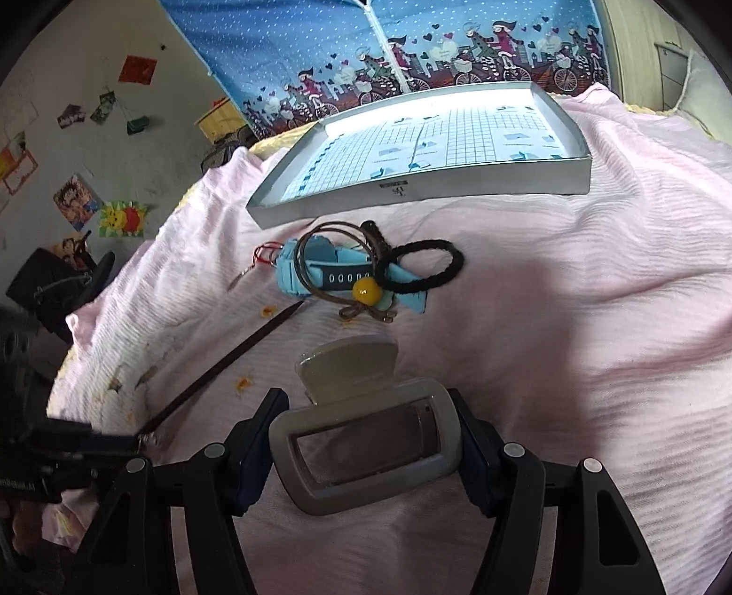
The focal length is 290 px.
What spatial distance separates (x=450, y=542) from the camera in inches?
2.93

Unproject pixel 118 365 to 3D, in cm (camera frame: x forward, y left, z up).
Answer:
(19.9, 24.3, -6.1)

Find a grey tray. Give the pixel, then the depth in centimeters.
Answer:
(462, 183), 20.2 centimeters

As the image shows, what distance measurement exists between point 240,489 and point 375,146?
1.202 feet

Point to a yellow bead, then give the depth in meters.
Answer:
(366, 289), 0.168 meters

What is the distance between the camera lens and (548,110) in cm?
23.1

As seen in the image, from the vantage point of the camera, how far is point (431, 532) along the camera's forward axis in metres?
0.08

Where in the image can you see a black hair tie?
[425,270]

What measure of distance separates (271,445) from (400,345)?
9.0 cm

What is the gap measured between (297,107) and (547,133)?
107.9 centimetres

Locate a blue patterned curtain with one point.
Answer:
(368, 49)

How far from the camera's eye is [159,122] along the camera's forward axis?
5.080 feet

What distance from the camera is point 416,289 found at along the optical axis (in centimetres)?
15.1

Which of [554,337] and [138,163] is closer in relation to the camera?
[554,337]

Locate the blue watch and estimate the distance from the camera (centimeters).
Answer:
[321,270], 18.3 centimeters

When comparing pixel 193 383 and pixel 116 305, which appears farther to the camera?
pixel 116 305

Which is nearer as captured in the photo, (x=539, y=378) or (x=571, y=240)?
(x=539, y=378)

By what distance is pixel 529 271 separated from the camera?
14.4cm

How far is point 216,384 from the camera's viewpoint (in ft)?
0.49

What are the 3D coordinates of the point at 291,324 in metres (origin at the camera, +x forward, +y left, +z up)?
(0.178, 0.047, -0.017)

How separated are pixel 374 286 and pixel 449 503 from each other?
12.0cm

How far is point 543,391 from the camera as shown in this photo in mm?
100
